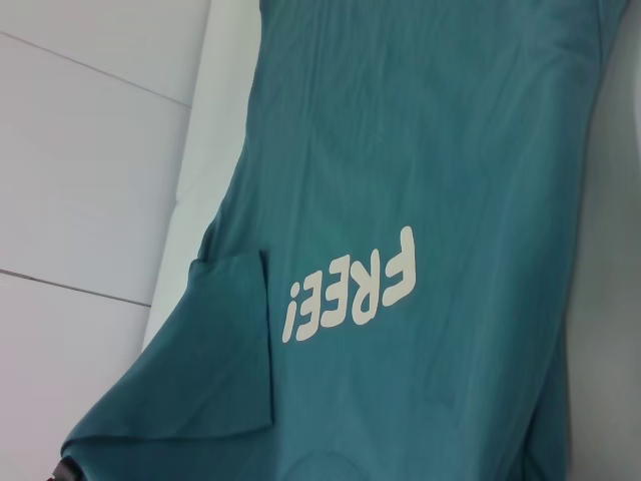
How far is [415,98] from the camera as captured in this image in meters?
0.43

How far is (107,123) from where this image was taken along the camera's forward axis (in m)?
1.07

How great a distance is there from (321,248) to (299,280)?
0.121 ft

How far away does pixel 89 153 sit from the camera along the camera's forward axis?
1039 millimetres

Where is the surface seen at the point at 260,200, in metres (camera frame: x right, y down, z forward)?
(-0.070, -0.046, 0.655)

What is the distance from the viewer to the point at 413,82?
17.06 inches

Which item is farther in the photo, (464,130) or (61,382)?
(61,382)

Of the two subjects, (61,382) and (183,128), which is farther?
(183,128)

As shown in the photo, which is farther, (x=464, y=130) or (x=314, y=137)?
(x=314, y=137)

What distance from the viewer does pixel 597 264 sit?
0.855 feet

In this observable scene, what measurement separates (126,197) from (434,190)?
0.79m

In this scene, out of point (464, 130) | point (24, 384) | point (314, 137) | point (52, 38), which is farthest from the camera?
point (52, 38)

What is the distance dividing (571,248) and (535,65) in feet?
0.34

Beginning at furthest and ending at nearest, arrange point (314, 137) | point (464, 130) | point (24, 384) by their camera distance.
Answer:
point (24, 384)
point (314, 137)
point (464, 130)

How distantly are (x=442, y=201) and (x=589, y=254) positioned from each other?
111 millimetres

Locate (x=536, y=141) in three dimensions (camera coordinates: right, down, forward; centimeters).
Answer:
(10.3, -5.0, 30.0)

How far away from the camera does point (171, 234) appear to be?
1019 mm

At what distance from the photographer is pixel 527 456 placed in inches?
10.07

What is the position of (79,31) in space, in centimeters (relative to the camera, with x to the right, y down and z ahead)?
(-44.2, -38.1, 110.1)

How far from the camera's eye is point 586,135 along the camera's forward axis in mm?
281

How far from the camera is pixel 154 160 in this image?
1103 mm

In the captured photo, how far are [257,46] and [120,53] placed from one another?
405 mm

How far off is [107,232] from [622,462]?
0.92 m
